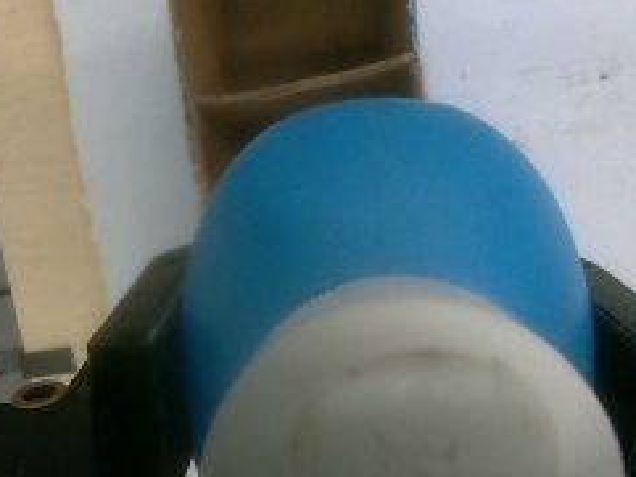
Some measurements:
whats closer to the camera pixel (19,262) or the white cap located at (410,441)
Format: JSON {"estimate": "white cap located at (410,441)"}
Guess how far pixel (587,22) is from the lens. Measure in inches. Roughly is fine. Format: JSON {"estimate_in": 15}
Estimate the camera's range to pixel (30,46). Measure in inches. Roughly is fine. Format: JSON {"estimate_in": 17}
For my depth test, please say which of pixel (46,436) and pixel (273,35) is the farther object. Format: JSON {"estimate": "pixel (273,35)"}
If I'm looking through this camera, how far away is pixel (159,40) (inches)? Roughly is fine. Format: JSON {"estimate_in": 16}
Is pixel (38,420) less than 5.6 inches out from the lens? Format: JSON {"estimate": true}
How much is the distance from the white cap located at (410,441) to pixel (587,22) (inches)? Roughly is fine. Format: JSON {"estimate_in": 16}
